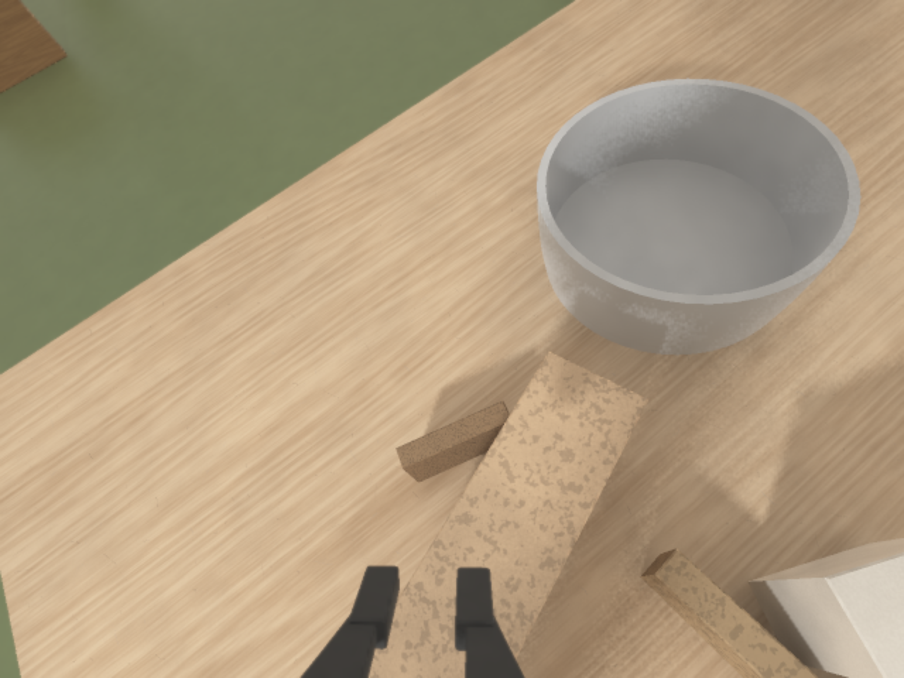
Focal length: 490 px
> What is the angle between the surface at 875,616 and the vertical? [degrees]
90
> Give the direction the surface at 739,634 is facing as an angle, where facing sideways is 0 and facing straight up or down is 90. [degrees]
90
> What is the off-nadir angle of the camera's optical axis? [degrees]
29
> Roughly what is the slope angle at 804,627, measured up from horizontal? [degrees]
90
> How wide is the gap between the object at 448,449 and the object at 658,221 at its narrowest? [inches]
2.8
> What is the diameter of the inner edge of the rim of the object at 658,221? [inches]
5.7
